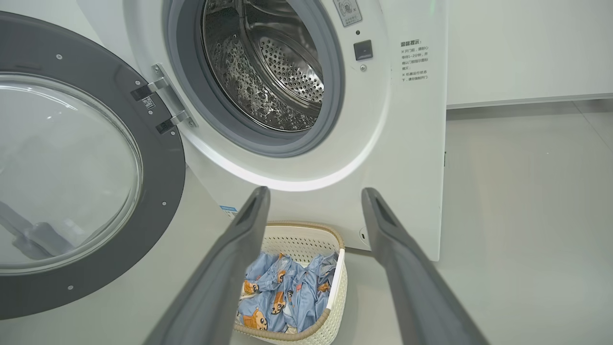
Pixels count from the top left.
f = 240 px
Q: Now determine: the spot at <95, 17> or the spot at <529, 144>, which is farther from the camera?
A: spot at <529, 144>
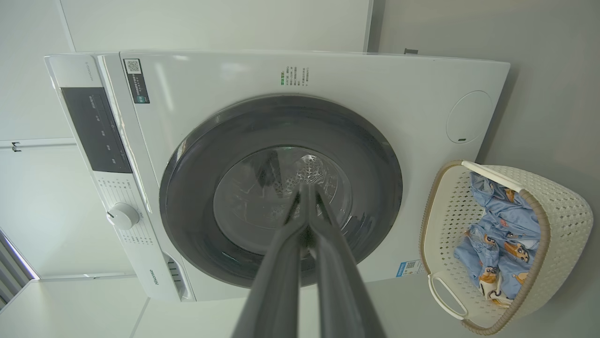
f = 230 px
Q: Now determine: the spot at <137, 56> or the spot at <443, 253>, which is farther from the camera?
A: spot at <443, 253>
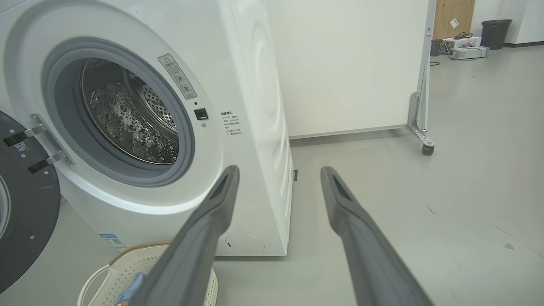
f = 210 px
Q: Now determine: the spot at <250, 237> or the spot at <134, 106>, which is farther from the camera?
A: spot at <134, 106>
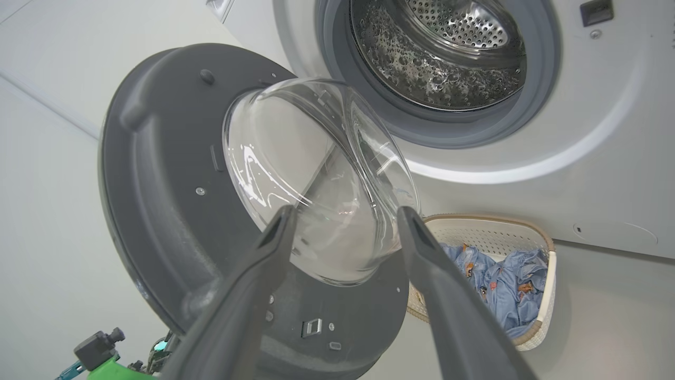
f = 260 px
Q: Now determine: the spot at <518, 129> or the spot at <585, 36>, which is farther from the camera?
A: spot at <518, 129>
